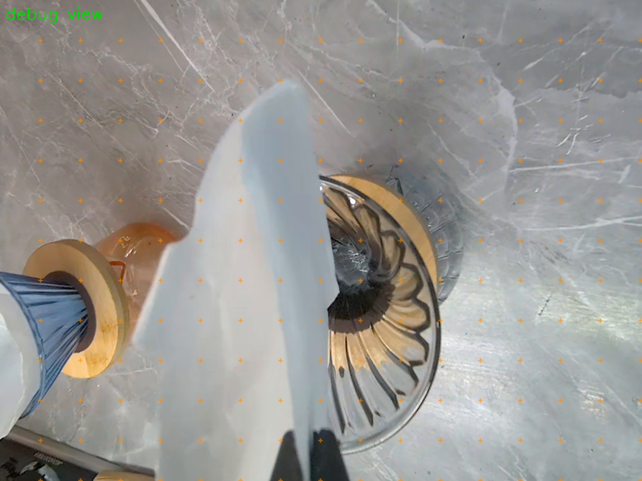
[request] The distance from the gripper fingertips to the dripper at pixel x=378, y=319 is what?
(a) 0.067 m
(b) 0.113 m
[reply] (b) 0.113 m
